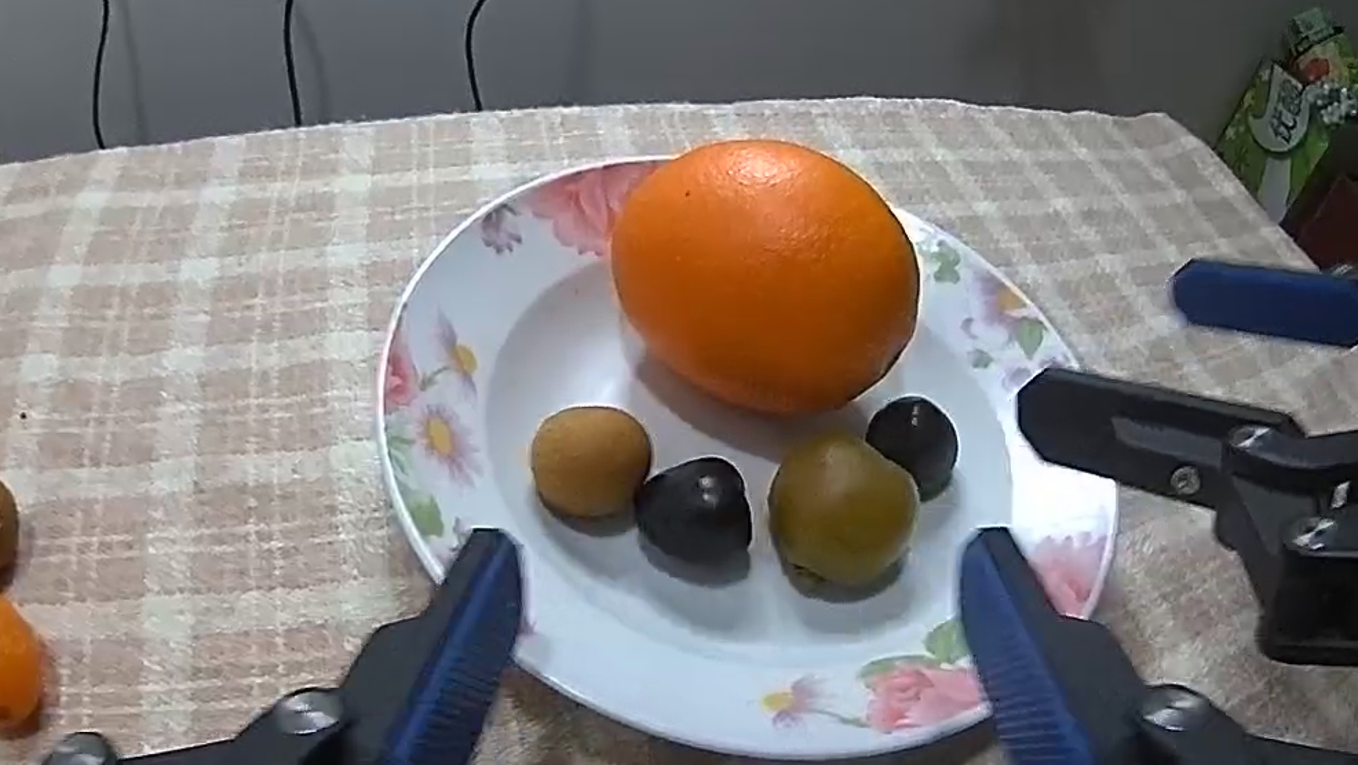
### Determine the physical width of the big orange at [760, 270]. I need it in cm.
About 7.2 cm, judging by the image.

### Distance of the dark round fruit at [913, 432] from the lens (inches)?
Close to 8.1 in.

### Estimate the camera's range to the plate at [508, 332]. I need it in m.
Estimated at 0.205 m.

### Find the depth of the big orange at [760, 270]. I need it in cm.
Around 18.5 cm.

